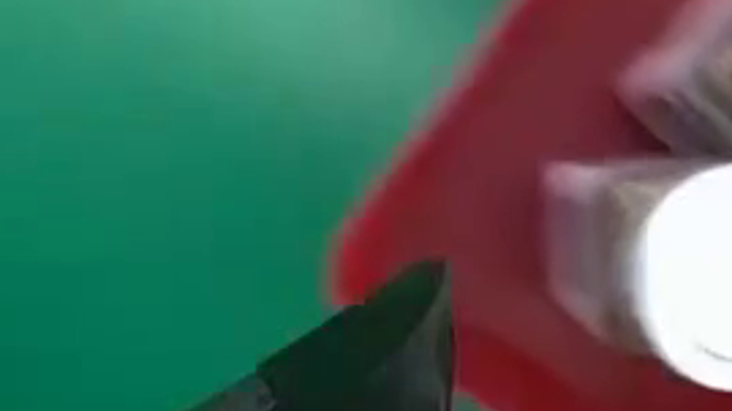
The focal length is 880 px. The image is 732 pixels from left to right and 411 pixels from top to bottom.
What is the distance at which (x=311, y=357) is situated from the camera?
8.4 cm

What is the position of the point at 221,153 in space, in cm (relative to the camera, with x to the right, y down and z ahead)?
(-3.9, -1.5, 26.9)

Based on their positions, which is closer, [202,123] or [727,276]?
[727,276]

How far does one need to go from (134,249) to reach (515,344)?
11.3 centimetres

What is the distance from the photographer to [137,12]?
0.875 ft

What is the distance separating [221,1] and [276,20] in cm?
1.6

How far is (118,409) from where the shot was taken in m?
0.273

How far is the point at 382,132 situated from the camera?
26.7cm

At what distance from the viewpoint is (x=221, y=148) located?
0.268 m

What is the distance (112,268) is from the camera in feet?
0.888

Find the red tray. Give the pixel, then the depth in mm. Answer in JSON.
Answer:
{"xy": [504, 197], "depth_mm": 270}

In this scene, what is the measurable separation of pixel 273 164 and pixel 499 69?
0.072 meters

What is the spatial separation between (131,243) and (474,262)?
97 millimetres

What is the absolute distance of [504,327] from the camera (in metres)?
0.271

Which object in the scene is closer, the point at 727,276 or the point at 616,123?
the point at 727,276

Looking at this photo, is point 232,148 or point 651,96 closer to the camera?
point 651,96

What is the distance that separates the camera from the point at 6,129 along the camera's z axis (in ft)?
0.882

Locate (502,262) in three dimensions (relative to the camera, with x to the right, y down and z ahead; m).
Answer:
(0.042, 0.018, 0.270)
